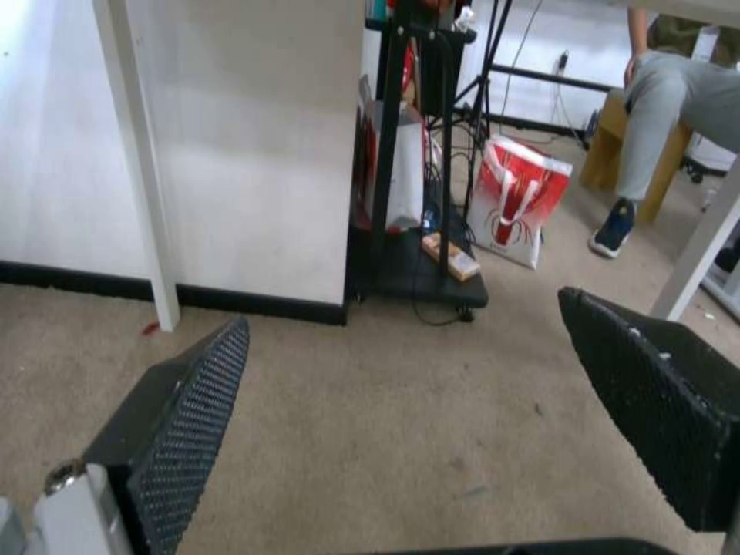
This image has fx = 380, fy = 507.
If you measured from the camera, would the point at (290, 303) or the point at (126, 34) be closer?
The nearer one is the point at (126, 34).
How far is the point at (322, 82) from where the picture was taken in cm?
About 77.0 cm from the camera.
Estimate the extra distance from the camera to the point at (553, 81) compared with the point at (99, 105). Give it in cm.
By about 170.7 cm.
